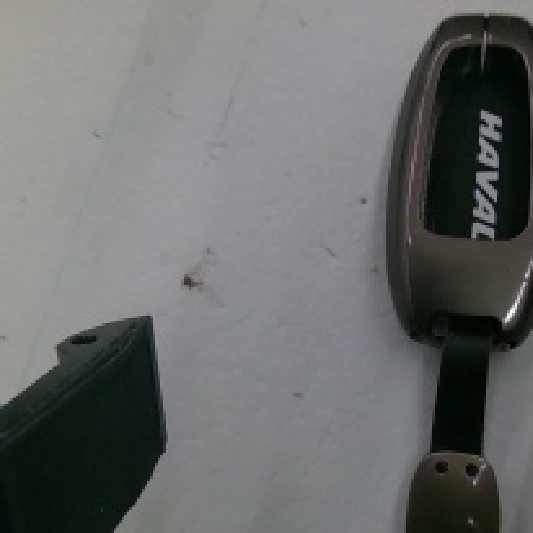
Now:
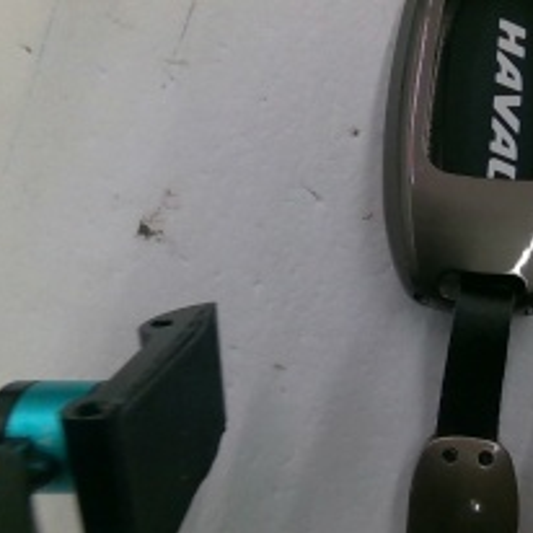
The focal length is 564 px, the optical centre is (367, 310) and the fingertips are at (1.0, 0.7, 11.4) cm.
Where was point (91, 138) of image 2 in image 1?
[146, 206]
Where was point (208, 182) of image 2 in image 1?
[241, 242]
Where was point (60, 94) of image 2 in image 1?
[122, 171]
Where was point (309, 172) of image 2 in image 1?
[325, 233]
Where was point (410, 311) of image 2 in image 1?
[409, 348]
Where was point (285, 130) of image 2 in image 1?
[306, 200]
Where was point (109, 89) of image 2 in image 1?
[162, 166]
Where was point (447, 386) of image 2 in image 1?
[438, 410]
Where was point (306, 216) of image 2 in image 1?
[323, 269]
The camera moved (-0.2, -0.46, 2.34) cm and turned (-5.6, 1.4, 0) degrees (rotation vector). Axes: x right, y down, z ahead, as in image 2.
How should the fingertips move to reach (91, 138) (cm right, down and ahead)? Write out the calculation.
In image 1: (146, 206)
Lens distortion: small
Without the rotation = (146, 206) rotated by (5.6, -1.4, 0) degrees = (125, 146)
Parallax in x = 125 − 91 = 34 px
Pixels from centre = 125 − 367 = -242 px
Depth = (focal length × move right − pixels from centre × move ahead) / parallax = (564 × (-0.2) − (-242) × 2.34) / 34 = (-112.8 − (-566.28)) / 34 = 453.48 / 34 = 13.3 cm
Right of the camera = (x − centre x) × depth / focal length = (91 − 367) × 13.3 / 564 = -6.5 cm
Down from the camera = (y − centre y) × depth / focal length = (138 − 310) × 13.3 / 564 = -4.1 cm
Offset = (right, down, depth) − fingertips = (-6.5, -4.1, 13.3) − (1.0, 0.7, 11.4) = (-7.5, -4.8, 1.9) cm
If I closed now, would that point be between the fingertips? no
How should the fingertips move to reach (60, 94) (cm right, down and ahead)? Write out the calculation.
In image 1: (122, 171)
Lens distortion: small
Without the rotation = (122, 171) rotated by (5.6, -1.4, 0) degrees = (98, 109)
Parallax in x = 98 − 60 = 38 px
Pixels from centre = 98 − 367 = -269 px
Depth = (focal length × move right − pixels from centre × move ahead) / parallax = (564 × (-0.2) − (-269) × 2.34) / 38 = (-112.8 − (-629.46)) / 38 = 516.66 / 38 = 13.6 cm
Right of the camera = (x − centre x) × depth / focal length = (60 − 367) × 13.6 / 564 = -7.4 cm
Down from the camera = (y − centre y) × depth / focal length = (94 − 310) × 13.6 / 564 = -5.2 cm
Offset = (right, down, depth) − fingertips = (-7.4, -5.2, 13.6) − (1.0, 0.7, 11.4) = (-8.4, -5.9, 2.2) cm
If I closed now, would that point be between the fingertips? no
